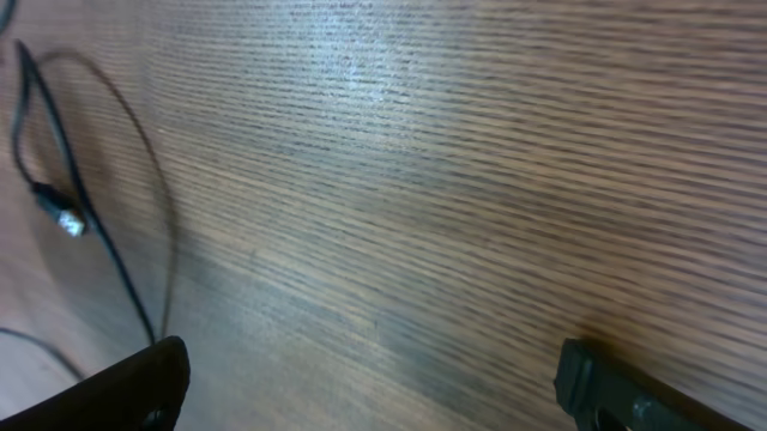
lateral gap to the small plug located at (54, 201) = left 17.7 cm
